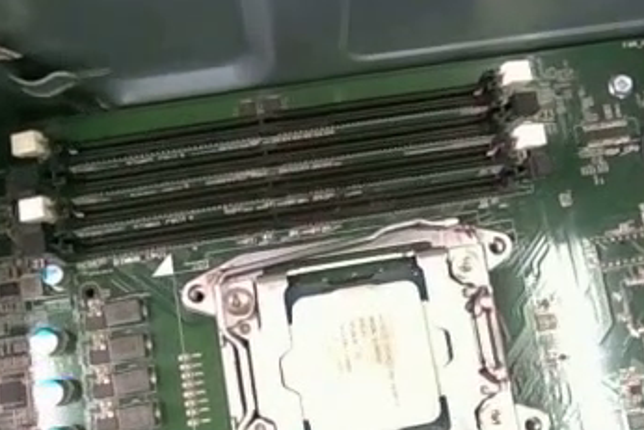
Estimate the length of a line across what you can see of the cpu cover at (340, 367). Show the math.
Actual size ≈ 8.3 cm
Edges: (227, 389), (501, 338)
Size in pixels = sqrt((501 - 227)^2 + (389 - 338)^2) = 279 px
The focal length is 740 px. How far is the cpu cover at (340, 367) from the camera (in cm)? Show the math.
Depth = focal length * actual size / size in pixels = 740 * 8.3 / 279 = 22.0 cm
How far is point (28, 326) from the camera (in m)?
0.221
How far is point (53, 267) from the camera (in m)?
0.216
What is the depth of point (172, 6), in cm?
18.8
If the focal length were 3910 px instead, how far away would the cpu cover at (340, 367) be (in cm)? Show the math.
Depth = focal length * actual size / size in pixels = 3910 * 8.3 / 279 = 116.3 cm
